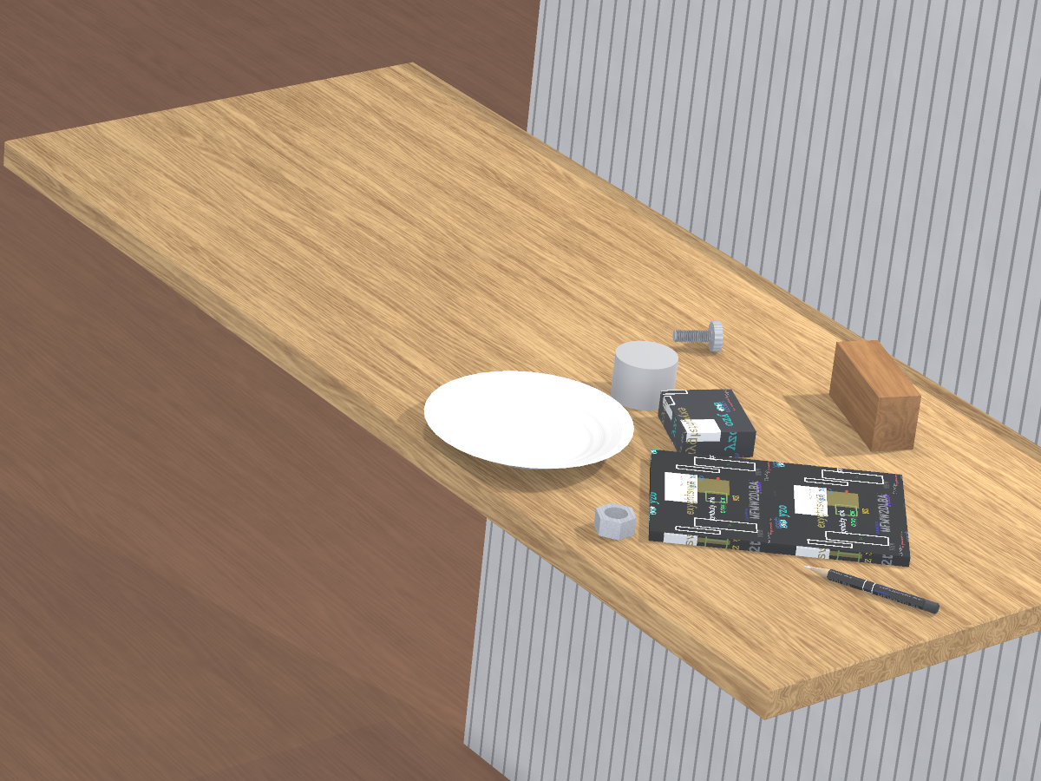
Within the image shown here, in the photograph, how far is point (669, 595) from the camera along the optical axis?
3483 mm

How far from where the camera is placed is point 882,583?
139.24 inches

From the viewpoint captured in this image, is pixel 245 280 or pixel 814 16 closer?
pixel 245 280

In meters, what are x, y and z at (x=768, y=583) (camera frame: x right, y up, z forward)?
(0.211, -0.164, 3.518)

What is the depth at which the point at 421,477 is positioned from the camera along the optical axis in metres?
5.610

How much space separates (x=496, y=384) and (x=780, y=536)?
0.341 m

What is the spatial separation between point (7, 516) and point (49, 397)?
0.352m

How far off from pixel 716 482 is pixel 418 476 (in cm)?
198.1

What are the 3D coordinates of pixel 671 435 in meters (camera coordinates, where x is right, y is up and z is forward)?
(0.137, -0.040, 3.735)

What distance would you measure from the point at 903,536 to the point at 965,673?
662 millimetres

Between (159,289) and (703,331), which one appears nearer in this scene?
(703,331)

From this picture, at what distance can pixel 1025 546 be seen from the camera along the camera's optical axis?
362.2cm

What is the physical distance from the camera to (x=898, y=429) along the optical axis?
3753 millimetres

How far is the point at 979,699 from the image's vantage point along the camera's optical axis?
421.7 centimetres

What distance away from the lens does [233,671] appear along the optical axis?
5.109m

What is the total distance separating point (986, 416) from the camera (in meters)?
3.842

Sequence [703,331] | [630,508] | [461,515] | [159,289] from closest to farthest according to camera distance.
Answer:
[630,508] → [703,331] → [461,515] → [159,289]
